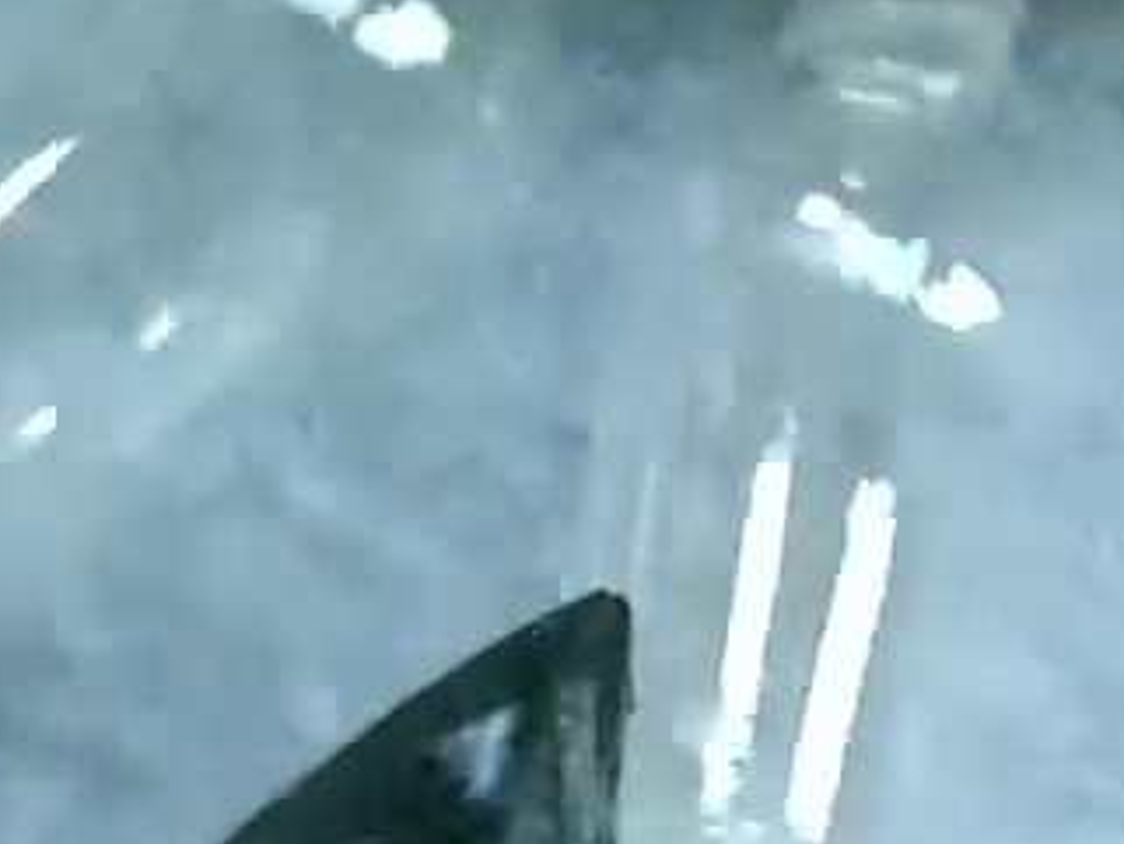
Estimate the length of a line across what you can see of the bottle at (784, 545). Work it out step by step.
Physical size ≈ 3.5 cm
Edges: (583, 524), (904, 558)
Size in pixels = sqrt((904 - 583)^2 + (558 - 524)^2) = 323 px
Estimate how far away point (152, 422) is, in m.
0.164
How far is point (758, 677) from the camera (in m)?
0.175
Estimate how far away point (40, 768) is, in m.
0.181
